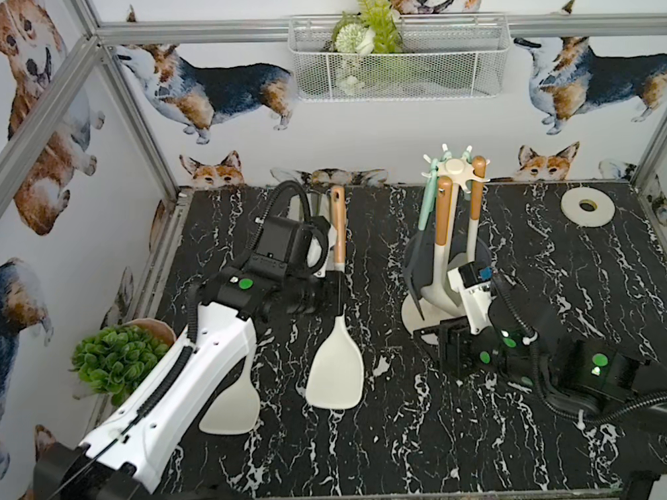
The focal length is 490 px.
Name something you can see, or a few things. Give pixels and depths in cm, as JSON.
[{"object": "fern and white flower", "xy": [374, 30], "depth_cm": 83.1}, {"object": "white tape roll", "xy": [603, 213], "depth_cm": 118.0}]
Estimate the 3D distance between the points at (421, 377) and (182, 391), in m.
0.546
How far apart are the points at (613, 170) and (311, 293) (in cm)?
92.9
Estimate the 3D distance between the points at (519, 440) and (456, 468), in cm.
12.3
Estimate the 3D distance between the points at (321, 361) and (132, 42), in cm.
72.5
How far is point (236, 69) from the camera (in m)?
1.012
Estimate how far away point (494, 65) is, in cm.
98.9
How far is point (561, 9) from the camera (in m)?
0.953
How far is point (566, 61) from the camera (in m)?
1.029
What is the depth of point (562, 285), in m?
1.050
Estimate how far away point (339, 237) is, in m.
0.783
